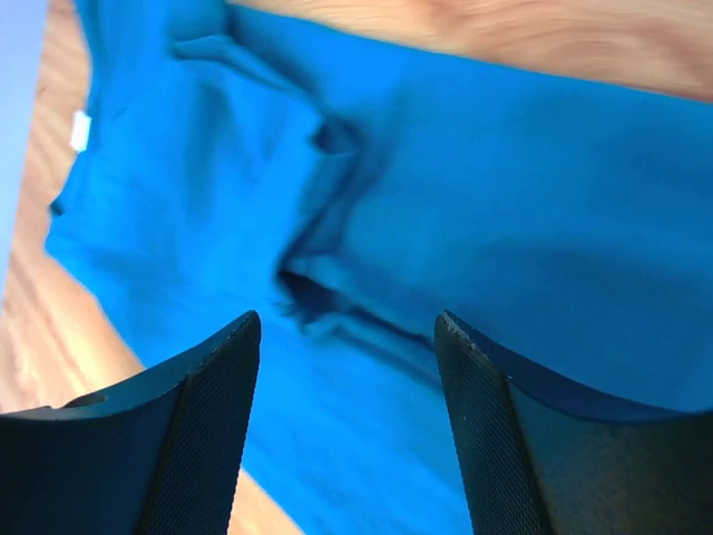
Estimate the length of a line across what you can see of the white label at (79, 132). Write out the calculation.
Physical size: about 3.0 cm
Opposite edges: (77, 152), (83, 112)
Apparent size = sqrt((83 - 77)^2 + (152 - 112)^2) = 40 px
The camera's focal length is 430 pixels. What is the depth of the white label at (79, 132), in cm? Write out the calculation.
Depth = focal length * physical size / apparent size = 430 * 3.0 / 40 = 32.2 cm
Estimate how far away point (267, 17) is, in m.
0.204
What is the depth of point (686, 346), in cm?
11.3
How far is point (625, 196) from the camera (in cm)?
11.9
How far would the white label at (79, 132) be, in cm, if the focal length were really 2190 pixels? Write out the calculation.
Depth = focal length * physical size / apparent size = 2190 * 3.0 / 40 = 164.2 cm
